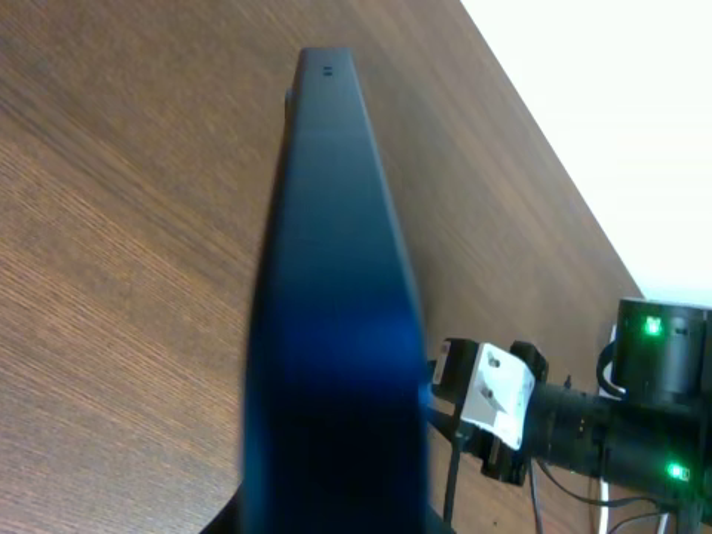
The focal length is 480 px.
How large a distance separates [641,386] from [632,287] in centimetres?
55.4

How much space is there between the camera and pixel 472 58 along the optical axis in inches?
21.14

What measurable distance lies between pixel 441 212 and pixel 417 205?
3.5cm

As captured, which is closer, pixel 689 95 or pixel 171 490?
pixel 171 490

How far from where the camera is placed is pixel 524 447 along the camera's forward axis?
0.348 metres

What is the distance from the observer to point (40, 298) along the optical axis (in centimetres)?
24.8

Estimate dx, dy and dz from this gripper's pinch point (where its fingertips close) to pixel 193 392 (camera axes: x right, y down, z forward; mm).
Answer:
(-98, 46, 206)

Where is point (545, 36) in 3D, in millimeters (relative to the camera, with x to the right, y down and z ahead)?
(205, -251, 529)

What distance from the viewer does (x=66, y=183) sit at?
260 millimetres

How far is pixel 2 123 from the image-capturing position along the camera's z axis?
242 millimetres

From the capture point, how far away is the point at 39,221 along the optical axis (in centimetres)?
25.0

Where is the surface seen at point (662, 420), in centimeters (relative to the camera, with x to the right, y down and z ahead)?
(18.9, 9.5, 30.4)

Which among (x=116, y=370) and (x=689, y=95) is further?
(x=689, y=95)

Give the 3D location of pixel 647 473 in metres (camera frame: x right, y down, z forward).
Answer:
(0.180, 0.128, 0.303)

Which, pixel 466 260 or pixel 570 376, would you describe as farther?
pixel 570 376

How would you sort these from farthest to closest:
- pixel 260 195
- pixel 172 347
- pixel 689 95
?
pixel 689 95
pixel 260 195
pixel 172 347

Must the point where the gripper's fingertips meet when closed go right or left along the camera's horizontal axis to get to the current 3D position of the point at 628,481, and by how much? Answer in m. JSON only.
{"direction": "right", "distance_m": 0.179}

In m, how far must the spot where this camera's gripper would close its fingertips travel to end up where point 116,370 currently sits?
0.222

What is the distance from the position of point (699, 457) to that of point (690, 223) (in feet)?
1.595

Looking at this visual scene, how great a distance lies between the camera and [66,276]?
257 millimetres

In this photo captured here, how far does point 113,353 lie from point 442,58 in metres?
0.419

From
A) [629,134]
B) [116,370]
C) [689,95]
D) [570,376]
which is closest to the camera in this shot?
[116,370]

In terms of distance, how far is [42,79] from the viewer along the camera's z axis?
0.256 meters

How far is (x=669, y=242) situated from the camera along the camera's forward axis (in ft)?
2.335

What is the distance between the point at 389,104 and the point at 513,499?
43.5 cm

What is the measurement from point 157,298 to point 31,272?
0.226 feet

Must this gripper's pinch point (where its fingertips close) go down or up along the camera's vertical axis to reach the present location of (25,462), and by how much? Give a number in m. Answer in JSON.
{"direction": "down", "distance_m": 0.067}
